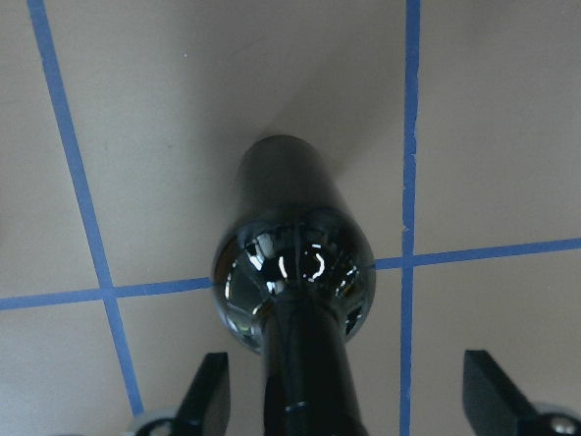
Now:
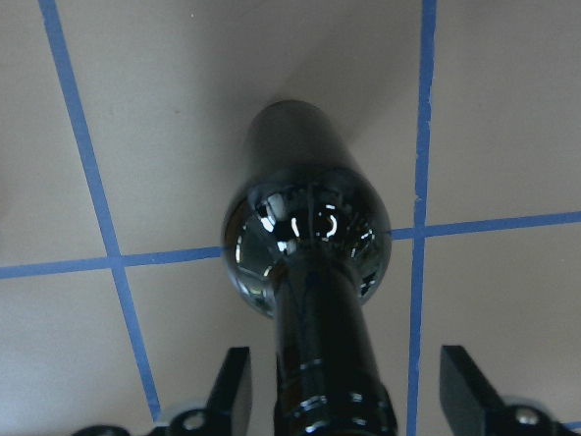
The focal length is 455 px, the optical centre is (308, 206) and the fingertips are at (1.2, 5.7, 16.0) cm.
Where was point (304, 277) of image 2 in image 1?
[291, 317]
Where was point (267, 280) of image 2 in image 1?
[255, 318]
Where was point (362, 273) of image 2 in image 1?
[347, 310]
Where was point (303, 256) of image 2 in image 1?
[290, 296]
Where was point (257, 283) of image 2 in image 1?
[245, 320]
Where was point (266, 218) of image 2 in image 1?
[255, 257]
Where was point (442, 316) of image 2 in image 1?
[432, 344]
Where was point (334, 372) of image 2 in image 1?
[314, 415]
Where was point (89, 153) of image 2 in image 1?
[84, 187]
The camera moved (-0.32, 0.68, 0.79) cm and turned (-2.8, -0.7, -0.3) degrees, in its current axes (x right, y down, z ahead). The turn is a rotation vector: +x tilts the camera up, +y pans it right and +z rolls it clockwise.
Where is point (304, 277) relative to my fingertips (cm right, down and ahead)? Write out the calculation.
In image 1: (291, 317)
Lens distortion: small
Without the rotation = (291, 317) rotated by (2.8, 0.7, 0.3) degrees = (296, 294)
Parallax in y = 294 - 277 = 17 px
Pixels from centre = 294 - 206 = 88 px
Depth = (focal length * move down - pixels from centre * move ahead) / parallax = (455 * 0.68 - 88 * 0.79) / 17 = (309.4 - 69.52) / 17 = 239.88 / 17 = 14.1 cm
Right of the camera = (x - centre x) * depth / focal length = (304 - 308) * 14.1 / 455 = -0.1 cm
Down from the camera = (y - centre y) * depth / focal length = (277 - 206) * 14.1 / 455 = 2.2 cm
Offset = (right, down, depth) - fingertips = (-0.1, 2.2, 14.1) - (1.2, 5.7, 16.0) = (-1.3, -3.5, -1.9) cm
Would closing now pinch that exact spot? no
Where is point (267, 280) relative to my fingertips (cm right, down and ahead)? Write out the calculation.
In image 1: (255, 318)
Lens distortion: small
Without the rotation = (255, 318) rotated by (2.8, 0.7, 0.3) degrees = (261, 294)
Parallax in y = 294 - 280 = 14 px
Pixels from centre = 294 - 206 = 88 px
Depth = (focal length * move down - pixels from centre * move ahead) / parallax = (455 * 0.68 - 88 * 0.79) / 14 = (309.4 - 69.52) / 14 = 239.88 / 14 = 17.1 cm
Right of the camera = (x - centre x) * depth / focal length = (267 - 308) * 17.1 / 455 = -1.5 cm
Down from the camera = (y - centre y) * depth / focal length = (280 - 206) * 17.1 / 455 = 2.8 cm
Offset = (right, down, depth) - fingertips = (-1.5, 2.8, 17.1) - (1.2, 5.7, 16.0) = (-2.7, -2.9, 1.1) cm
Would closing now pinch that exact spot? no
